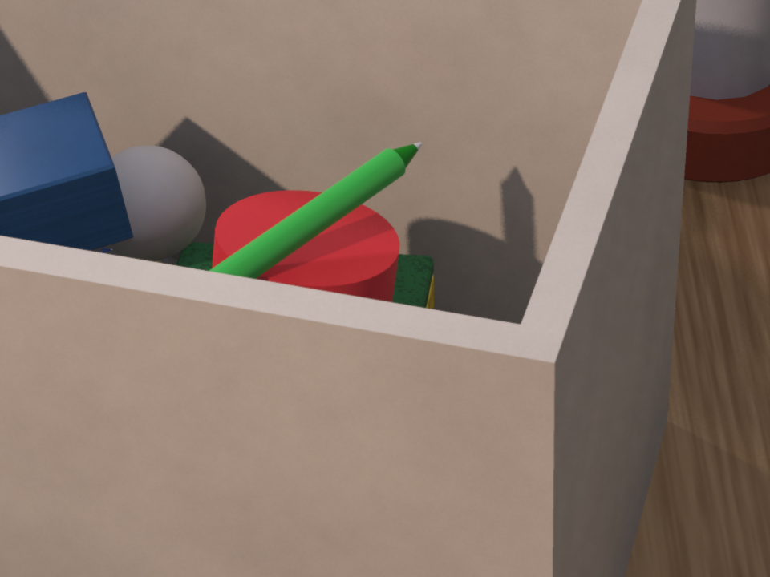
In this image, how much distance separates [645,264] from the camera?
579 mm

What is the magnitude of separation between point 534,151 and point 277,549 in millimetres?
191

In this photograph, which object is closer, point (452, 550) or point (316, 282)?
point (452, 550)

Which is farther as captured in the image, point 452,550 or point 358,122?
point 358,122

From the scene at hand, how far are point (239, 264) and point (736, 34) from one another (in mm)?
333

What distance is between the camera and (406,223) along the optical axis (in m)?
0.685

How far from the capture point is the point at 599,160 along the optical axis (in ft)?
1.639

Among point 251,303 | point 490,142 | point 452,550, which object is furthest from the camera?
point 490,142

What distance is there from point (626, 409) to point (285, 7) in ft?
0.603

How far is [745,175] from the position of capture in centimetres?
83.2

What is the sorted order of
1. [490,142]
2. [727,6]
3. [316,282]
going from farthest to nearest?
[727,6], [490,142], [316,282]

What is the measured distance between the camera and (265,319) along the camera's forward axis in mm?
462

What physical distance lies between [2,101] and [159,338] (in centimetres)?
25.9

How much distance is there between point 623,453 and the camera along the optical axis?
0.605 m

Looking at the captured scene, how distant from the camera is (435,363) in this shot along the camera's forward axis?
454 millimetres

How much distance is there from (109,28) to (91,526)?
206 mm

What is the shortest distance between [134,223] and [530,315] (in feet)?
0.765

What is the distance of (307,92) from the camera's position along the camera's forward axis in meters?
0.657

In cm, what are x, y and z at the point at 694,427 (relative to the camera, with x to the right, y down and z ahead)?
(12.4, 5.6, 72.4)

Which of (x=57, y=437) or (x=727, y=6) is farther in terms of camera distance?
(x=727, y=6)

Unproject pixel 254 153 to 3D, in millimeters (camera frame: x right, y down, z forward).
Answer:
(-49, -51, 685)

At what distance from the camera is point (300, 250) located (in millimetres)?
587

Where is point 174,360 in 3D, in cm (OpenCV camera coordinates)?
(-5.6, 1.9, 48.4)
